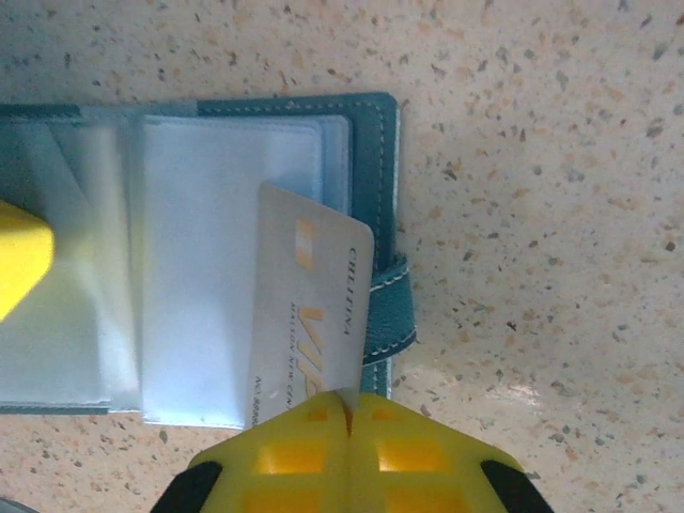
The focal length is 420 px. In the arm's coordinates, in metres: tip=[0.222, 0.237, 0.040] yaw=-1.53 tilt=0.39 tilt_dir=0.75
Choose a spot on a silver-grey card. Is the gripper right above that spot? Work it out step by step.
Silver-grey card: pixel (311, 310)
Where the gripper would land: (375, 363)
Error right in the image ≈ -0.011 m
Error up in the image ≈ 0.022 m
Image right, in the arm's axes = (cos(yaw), sin(yaw)) = (cos(-1.53), sin(-1.53)) = (0.041, -0.999)
Image up, in the arm's axes = (-sin(yaw), cos(yaw)) = (0.999, 0.041)
Move = error right × image right + error up × image up = -0.011 × (0.041, -0.999) + 0.022 × (0.999, 0.041) = (0.022, 0.012) m
Target = tip + move = (0.222, 0.237) + (0.022, 0.012) = (0.244, 0.249) m
Distance to move = √(0.022² + 0.012²) = 0.025 m
Lined up (within 0.02 m)? 0.025 ≥ 0.02, so no
